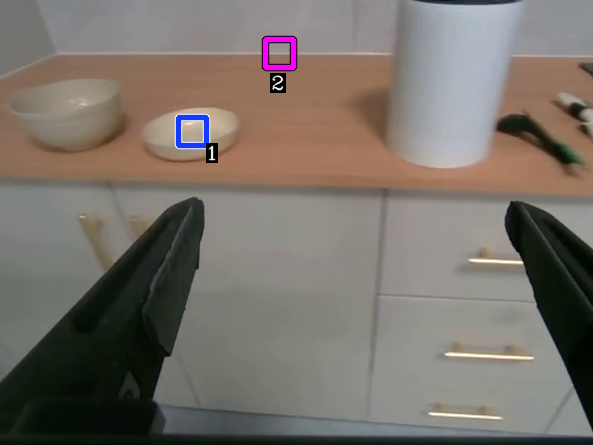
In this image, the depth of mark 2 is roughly 0.958 m.
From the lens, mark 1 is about 0.610 m away.
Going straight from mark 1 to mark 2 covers 0.451 m.
